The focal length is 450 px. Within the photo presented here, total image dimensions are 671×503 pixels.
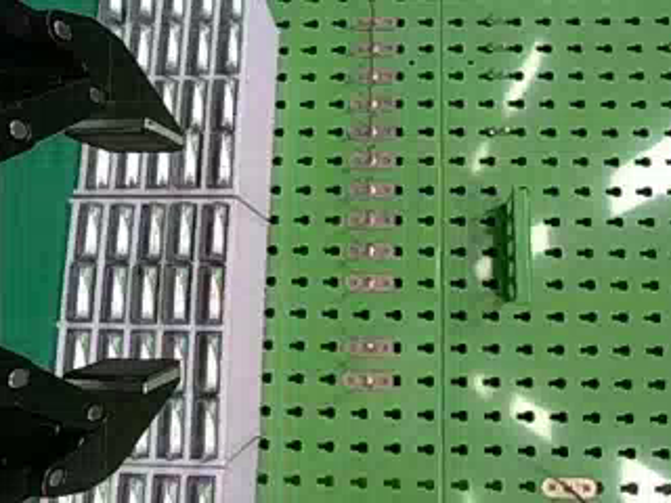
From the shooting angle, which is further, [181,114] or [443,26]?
[443,26]

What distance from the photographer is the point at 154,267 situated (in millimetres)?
588

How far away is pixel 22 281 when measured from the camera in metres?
0.552

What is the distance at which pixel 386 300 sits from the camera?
2.313ft

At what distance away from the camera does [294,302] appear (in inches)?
28.49

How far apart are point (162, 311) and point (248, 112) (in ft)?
0.954

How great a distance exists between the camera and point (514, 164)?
710mm

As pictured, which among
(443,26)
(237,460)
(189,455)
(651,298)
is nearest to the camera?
(189,455)

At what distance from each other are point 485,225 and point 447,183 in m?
0.091

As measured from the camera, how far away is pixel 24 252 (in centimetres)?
55.6

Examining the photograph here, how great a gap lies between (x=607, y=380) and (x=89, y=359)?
28.24 inches

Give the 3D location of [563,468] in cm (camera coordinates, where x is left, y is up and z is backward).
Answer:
(-33.6, -32.1, -63.4)

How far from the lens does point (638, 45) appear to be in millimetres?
711

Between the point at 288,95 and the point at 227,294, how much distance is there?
37.9 centimetres

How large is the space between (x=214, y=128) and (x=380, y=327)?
37.1cm

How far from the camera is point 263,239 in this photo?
0.722 meters

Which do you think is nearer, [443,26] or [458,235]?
[458,235]

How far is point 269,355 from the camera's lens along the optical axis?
28.21 inches

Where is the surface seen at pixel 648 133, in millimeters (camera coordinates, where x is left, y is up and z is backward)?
(-508, 193, -687)

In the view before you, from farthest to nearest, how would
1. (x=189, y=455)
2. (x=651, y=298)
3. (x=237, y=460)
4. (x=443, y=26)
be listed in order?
(x=443, y=26) > (x=651, y=298) > (x=237, y=460) > (x=189, y=455)

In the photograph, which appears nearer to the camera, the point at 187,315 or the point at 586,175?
the point at 187,315

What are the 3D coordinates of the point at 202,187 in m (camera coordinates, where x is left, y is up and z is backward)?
(0.170, 0.083, -0.603)

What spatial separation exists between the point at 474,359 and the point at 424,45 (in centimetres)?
52.7
